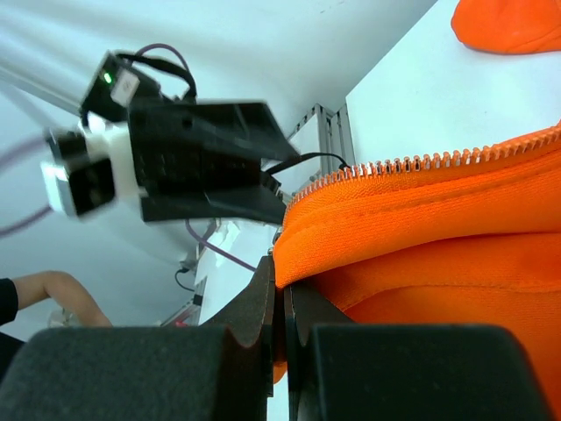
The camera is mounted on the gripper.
Operator: depth check: the spot at pixel (364, 396) vs the spot at pixel (295, 300), which is farther
Robot: The spot at pixel (295, 300).
Operator: If I'm looking through this camera, how far away is the spot at pixel (379, 133), in centimetres? No need to be exact.
Robot: About 58 cm.
Operator: Are the camera and the spot at pixel (339, 253) more than 6.7 cm apart? Write 1 for yes and 0 for no.
Robot: 1
Operator: Where along the depth axis is the spot at pixel (126, 282), counting from the camera, in centimetres? No need to be exact.
Robot: About 142 cm.
